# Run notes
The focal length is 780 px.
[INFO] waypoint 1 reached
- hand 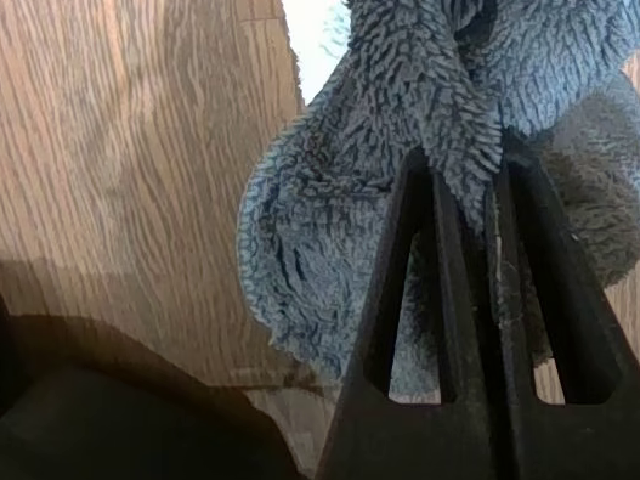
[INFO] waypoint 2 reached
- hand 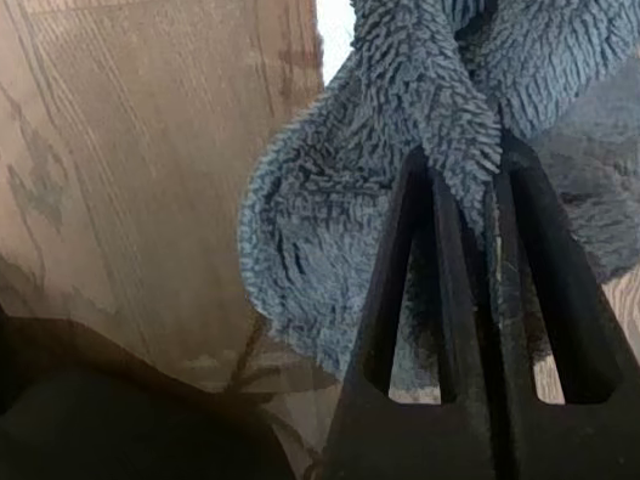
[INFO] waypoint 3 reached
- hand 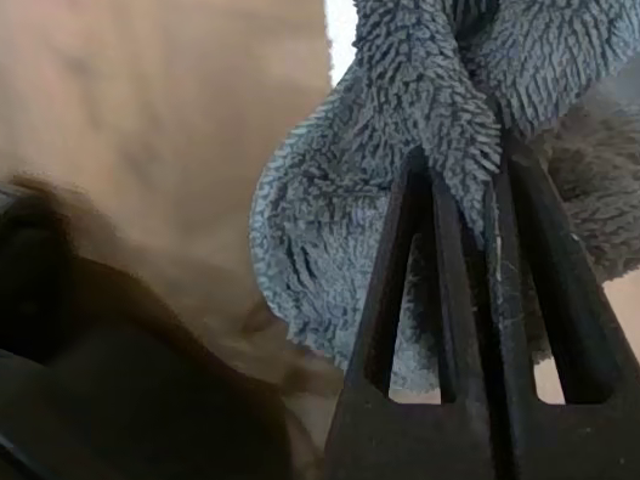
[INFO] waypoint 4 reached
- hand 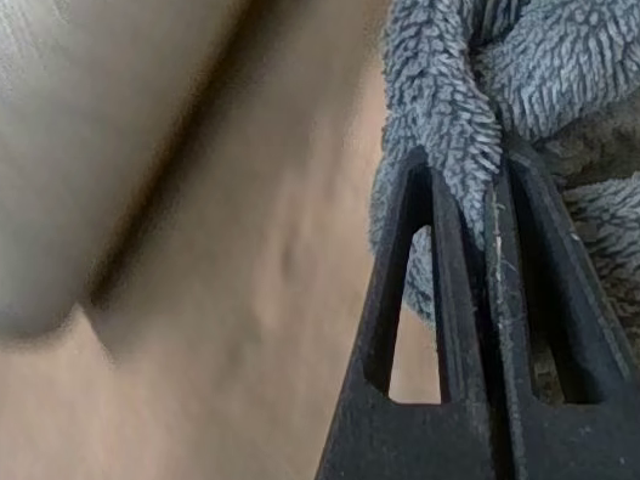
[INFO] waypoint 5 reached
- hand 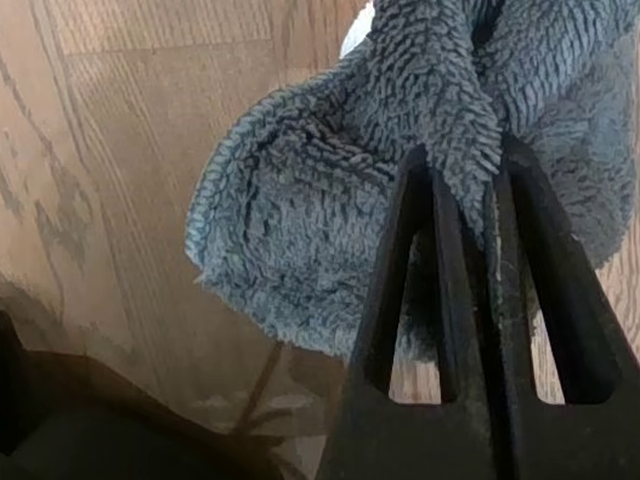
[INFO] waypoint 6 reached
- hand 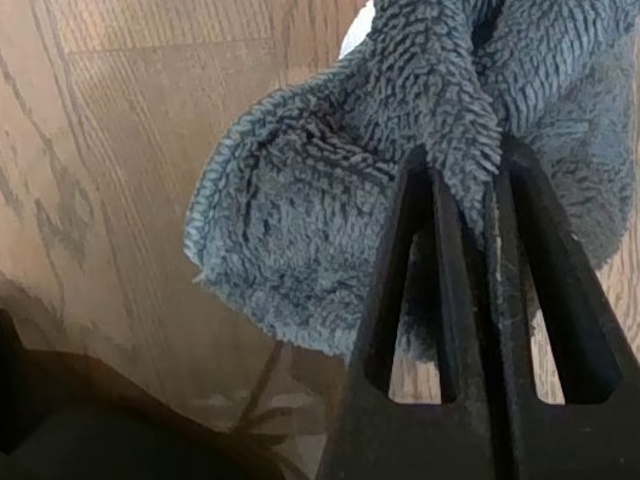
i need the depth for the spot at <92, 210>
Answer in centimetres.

50.7 centimeters

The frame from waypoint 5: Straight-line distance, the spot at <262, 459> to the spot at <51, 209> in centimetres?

22.5 centimeters

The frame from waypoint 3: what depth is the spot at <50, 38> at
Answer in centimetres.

50.1 centimeters

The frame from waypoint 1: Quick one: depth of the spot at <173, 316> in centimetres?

54.9 centimeters

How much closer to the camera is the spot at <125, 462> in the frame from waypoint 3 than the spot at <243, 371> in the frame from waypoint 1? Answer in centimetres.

12.7 centimeters

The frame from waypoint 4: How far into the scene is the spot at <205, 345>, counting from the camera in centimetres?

46.8 centimeters

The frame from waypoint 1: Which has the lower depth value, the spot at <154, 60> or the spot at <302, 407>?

The spot at <154, 60>

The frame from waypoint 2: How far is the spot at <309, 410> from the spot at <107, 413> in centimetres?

14.1 centimeters

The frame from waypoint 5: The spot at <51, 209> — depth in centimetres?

51.1 centimeters

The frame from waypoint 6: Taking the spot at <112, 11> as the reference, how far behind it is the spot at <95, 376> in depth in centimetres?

12.3 centimeters

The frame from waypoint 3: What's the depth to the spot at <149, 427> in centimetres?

47.9 centimeters

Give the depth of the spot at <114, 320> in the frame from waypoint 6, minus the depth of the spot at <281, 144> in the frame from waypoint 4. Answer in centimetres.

15.6 centimeters

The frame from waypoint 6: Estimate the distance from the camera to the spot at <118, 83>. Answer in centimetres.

46.5 centimeters

